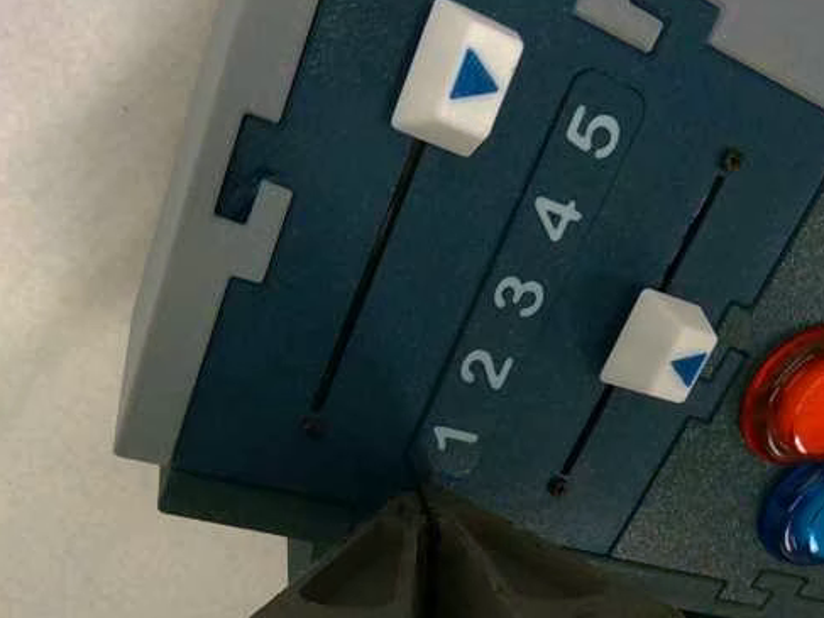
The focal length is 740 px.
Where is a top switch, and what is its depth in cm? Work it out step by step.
Location: (471, 48)
Edges: (412, 61), (502, 96)
Span in pixels = √((502 - 412)² + (96 - 61)²) = 97 px
True span ≈ 1.4 cm
Depth = focal length × true span / span in pixels = 740 × 1.4 / 97 = 10.7 cm
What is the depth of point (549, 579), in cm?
9.3
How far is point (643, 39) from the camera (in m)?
0.12
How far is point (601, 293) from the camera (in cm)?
13.7
